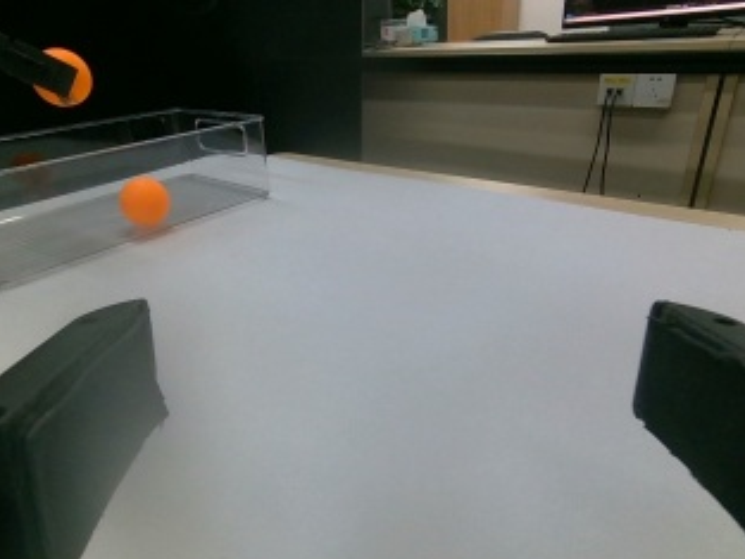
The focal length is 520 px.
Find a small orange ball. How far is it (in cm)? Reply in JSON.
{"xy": [146, 198], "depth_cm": 40.2}
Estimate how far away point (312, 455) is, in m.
0.198
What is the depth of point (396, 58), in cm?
174.4
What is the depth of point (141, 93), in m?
0.819
